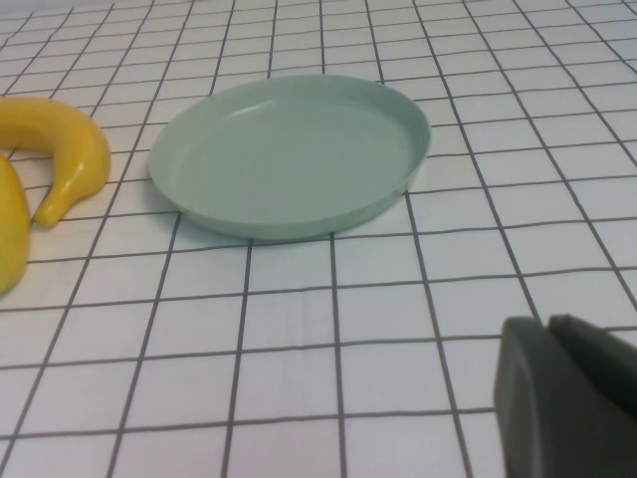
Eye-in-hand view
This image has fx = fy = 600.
Q1. Please compute the straight-line distance between the green plate at (x=289, y=154) and the surface at (x=424, y=301).
A1. 6.3 in

Q2. Please compute the straight-line distance between the surface at (x=101, y=45) and the surface at (x=39, y=378).
A2. 17.9 in

Q3. Please compute the straight-line distance between the surface at (x=583, y=375) and the surface at (x=148, y=203).
A3. 13.2 in

Q4. Please compute the straight-line distance between the surface at (x=571, y=461) and the surface at (x=23, y=308).
A4. 12.3 in

